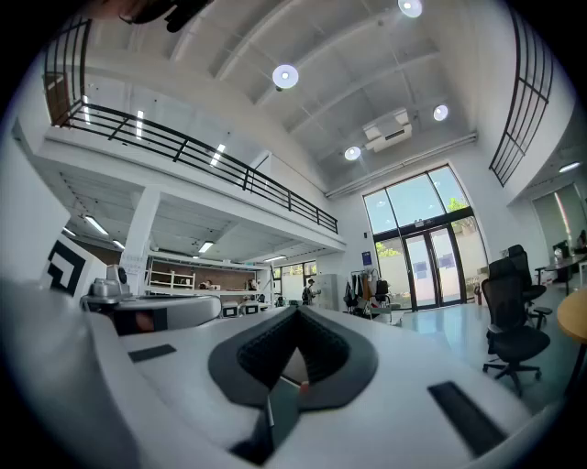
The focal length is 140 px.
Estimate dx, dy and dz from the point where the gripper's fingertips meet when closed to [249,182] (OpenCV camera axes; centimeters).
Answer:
(-98.5, -118.1, 255.8)

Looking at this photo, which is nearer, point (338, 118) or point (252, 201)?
point (252, 201)

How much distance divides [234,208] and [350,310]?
183.36 inches

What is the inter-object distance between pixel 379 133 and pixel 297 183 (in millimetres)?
3066

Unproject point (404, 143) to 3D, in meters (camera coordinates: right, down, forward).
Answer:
(3.957, -3.443, 3.699)

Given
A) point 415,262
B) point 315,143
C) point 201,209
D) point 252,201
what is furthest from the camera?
point 315,143

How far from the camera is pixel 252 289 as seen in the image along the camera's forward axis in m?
2.306

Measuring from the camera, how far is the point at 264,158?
4.038 meters

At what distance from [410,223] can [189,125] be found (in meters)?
8.154

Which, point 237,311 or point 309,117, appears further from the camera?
point 309,117

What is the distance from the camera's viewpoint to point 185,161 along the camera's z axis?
184.4cm

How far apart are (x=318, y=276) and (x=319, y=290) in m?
0.539

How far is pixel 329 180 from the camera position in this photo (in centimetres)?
590.5

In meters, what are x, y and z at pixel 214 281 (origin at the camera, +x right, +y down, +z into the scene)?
(-3.965, 2.145, 5.871)

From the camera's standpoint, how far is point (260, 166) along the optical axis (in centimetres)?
403.3

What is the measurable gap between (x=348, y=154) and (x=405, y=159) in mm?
2060

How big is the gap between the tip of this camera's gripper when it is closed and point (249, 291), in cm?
230.7

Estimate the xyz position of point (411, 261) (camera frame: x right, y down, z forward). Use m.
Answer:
(3.666, 0.786, 3.648)

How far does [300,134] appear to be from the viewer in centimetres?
418.9

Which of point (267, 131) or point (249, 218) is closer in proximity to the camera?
point (249, 218)

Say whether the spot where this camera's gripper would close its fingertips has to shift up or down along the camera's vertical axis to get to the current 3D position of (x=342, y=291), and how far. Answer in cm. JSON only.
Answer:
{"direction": "down", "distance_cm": 193.8}

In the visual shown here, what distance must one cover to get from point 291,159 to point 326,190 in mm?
2019

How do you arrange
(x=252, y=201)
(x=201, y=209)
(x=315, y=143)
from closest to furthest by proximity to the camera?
(x=201, y=209) < (x=252, y=201) < (x=315, y=143)

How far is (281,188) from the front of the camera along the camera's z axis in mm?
3448

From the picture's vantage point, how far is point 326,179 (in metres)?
5.741

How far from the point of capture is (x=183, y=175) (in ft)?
5.049

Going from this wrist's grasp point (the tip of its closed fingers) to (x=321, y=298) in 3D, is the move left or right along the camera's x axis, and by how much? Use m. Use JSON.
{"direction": "right", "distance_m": 0.888}
